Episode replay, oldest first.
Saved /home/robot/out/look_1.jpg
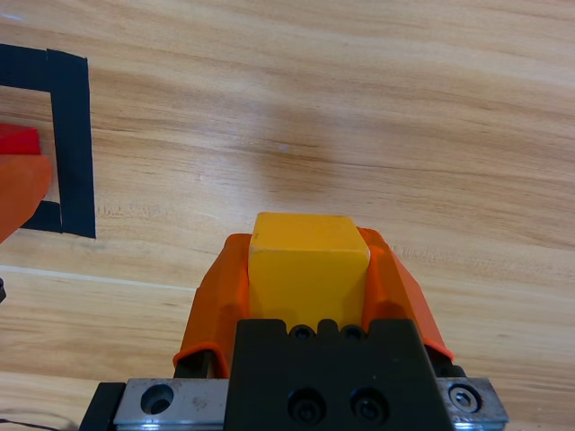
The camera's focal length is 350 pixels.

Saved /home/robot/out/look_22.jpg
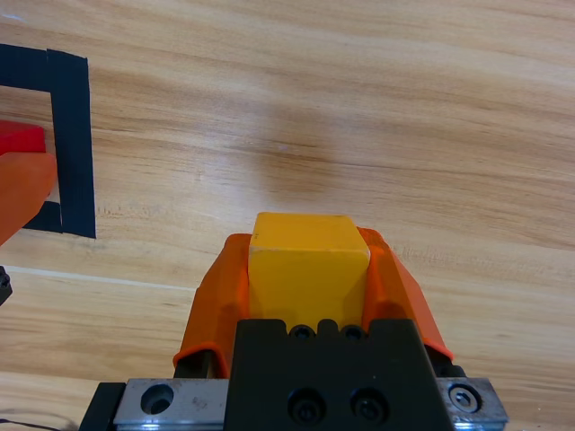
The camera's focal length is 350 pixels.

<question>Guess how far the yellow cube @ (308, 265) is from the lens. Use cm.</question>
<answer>11.2 cm.</answer>
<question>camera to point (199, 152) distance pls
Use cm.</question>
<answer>19.6 cm.</answer>
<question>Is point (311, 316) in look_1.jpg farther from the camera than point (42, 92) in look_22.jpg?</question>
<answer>No.</answer>
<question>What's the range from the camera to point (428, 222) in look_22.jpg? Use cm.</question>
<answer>21.5 cm.</answer>
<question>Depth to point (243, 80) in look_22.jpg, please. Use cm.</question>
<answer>18.2 cm.</answer>
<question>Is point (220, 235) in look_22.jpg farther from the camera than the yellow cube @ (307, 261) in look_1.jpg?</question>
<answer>Yes.</answer>
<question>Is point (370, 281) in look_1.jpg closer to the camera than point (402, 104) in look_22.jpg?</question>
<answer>Yes.</answer>
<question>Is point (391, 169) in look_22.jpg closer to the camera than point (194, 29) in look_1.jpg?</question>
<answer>No.</answer>
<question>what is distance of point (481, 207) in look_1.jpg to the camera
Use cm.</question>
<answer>21.2 cm.</answer>
